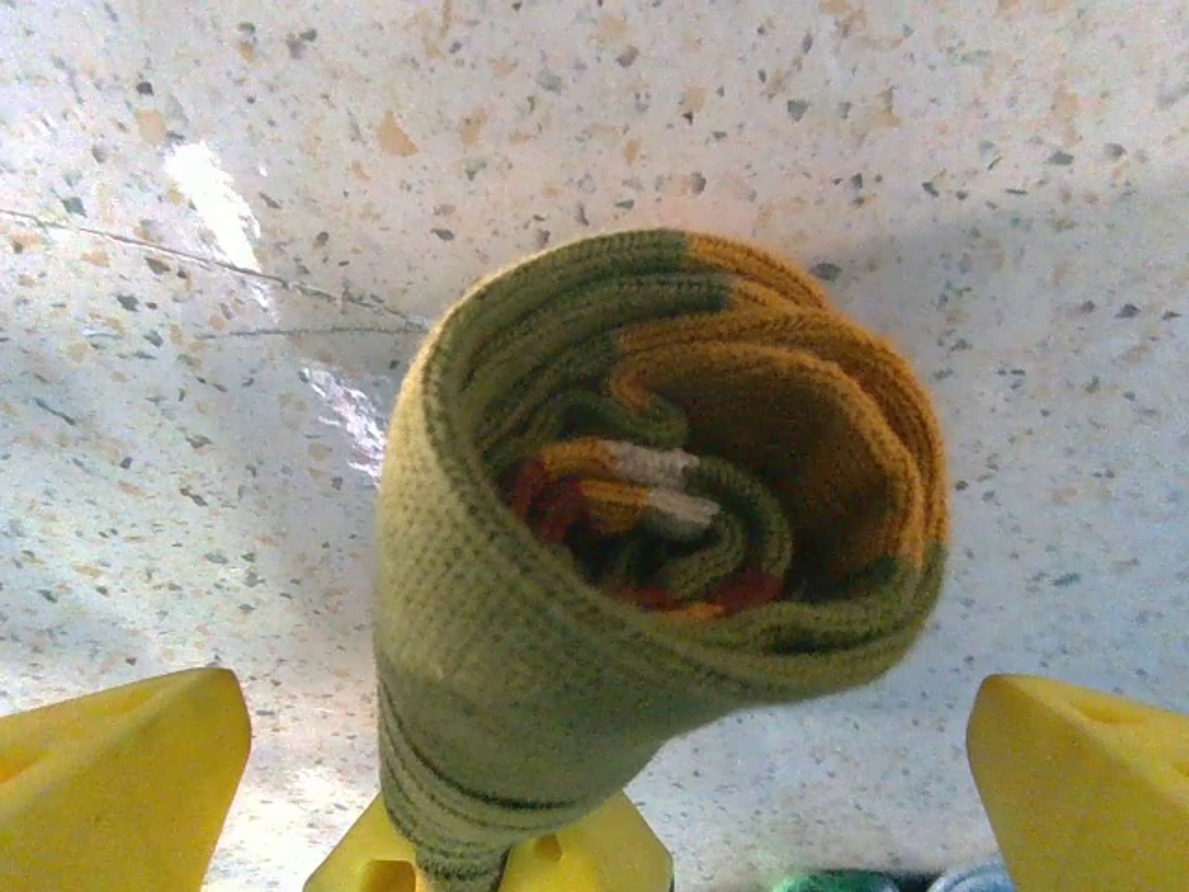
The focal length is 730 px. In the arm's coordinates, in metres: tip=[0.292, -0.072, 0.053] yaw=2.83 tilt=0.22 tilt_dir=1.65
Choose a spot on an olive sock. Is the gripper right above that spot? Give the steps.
Olive sock: at (651, 539)
Going straight down, the gripper lands at: (584, 483)
Error right in the picture ≈ 0.007 m
Error up in the picture ≈ 0.019 m, after correcting for the viewing angle (in raw pixels, the point is below the landing spot)
Picture right, in the arm's axes = (cos(yaw), sin(yaw)) = (cos(2.83), sin(2.83)) = (-0.952, 0.307)
Picture up, in the arm's axes = (-sin(yaw), cos(yaw)) = (-0.307, -0.952)
Move = error right × picture right + error up × picture up = 0.007 × (-0.952, 0.307) + 0.019 × (-0.307, -0.952) = (-0.012, -0.016) m
New position = tip + move = (0.292, -0.072) + (-0.012, -0.016) = (0.280, -0.088) m
Distance to move = √((-0.012)² + (-0.016)²) = 0.02000 m
Lined up (within 0.02 m)? 0.02000 ≥ 0.02, so no
